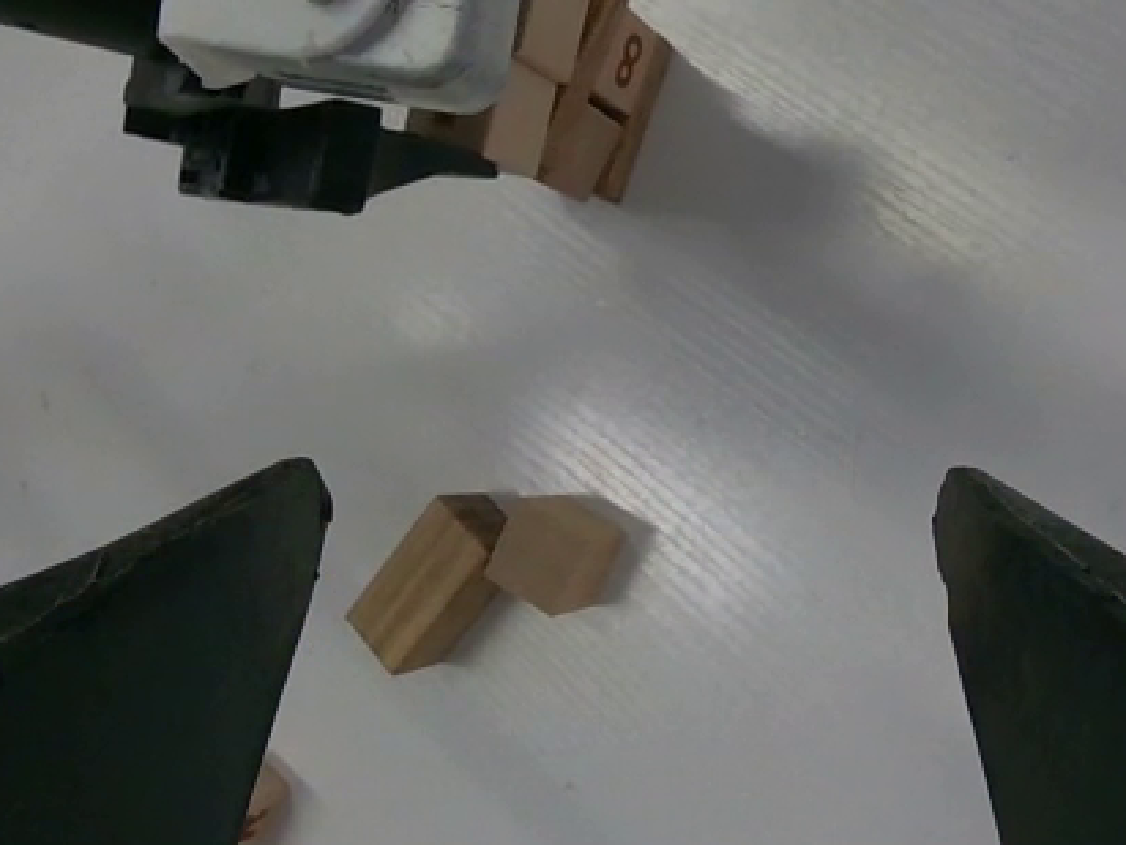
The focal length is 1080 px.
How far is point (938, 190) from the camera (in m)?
0.342
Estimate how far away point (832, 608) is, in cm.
34.3
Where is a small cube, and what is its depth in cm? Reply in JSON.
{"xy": [553, 17], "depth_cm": 30.9}
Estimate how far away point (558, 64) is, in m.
0.319
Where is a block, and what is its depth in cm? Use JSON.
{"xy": [433, 592], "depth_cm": 36.8}
